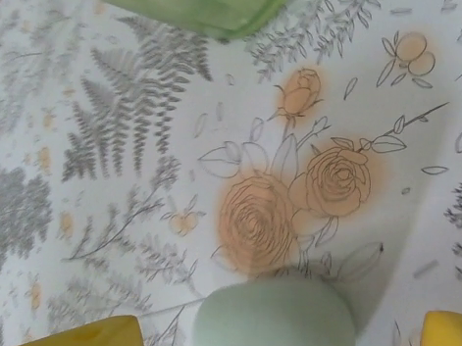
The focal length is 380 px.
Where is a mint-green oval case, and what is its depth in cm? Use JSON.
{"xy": [275, 326], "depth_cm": 12.2}
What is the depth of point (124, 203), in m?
0.215
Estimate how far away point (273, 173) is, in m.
0.159
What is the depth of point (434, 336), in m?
0.088
